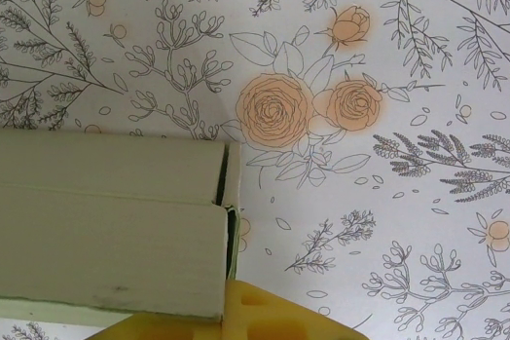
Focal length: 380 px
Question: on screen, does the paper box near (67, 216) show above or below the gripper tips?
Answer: The paper box near (67, 216) appears above the gripper tips in the 2D image.

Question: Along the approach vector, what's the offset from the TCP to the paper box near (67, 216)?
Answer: Around 2.0 centimeters forward.

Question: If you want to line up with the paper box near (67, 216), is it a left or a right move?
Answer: Left, judging by the image.

